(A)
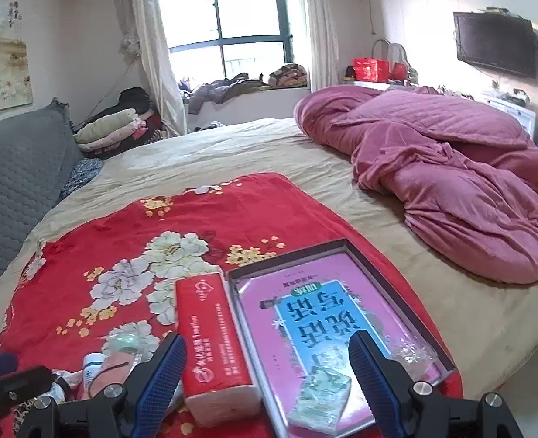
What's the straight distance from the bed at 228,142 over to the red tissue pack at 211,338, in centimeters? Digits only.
127.0
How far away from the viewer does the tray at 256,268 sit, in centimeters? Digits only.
44.8
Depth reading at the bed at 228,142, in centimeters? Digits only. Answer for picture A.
139.9
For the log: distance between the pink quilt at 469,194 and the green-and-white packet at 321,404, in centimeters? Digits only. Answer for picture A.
46.5
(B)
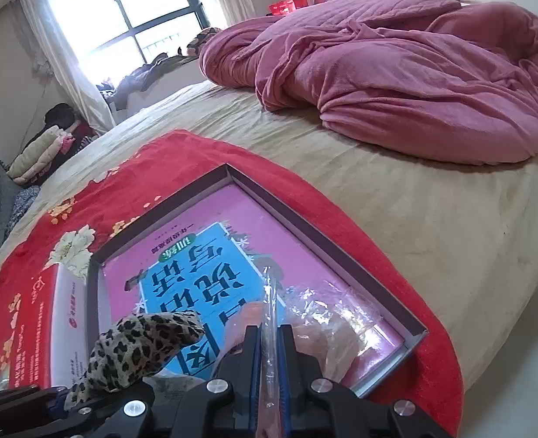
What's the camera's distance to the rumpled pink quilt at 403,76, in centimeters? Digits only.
28.7
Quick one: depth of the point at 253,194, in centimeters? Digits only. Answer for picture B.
30.8
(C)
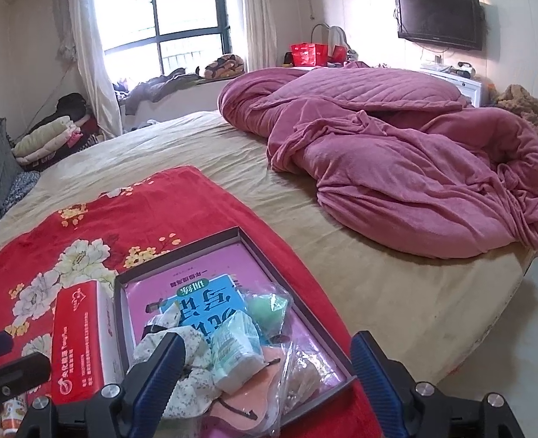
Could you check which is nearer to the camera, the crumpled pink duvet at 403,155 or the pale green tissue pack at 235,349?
pale green tissue pack
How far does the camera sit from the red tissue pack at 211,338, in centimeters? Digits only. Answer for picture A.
26.1
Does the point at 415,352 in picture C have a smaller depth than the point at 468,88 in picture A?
Yes.
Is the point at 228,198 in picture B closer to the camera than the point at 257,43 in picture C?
Yes.
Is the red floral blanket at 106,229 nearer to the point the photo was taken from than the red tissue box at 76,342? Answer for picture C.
No.
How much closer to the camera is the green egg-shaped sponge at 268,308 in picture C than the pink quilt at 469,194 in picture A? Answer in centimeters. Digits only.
13.5
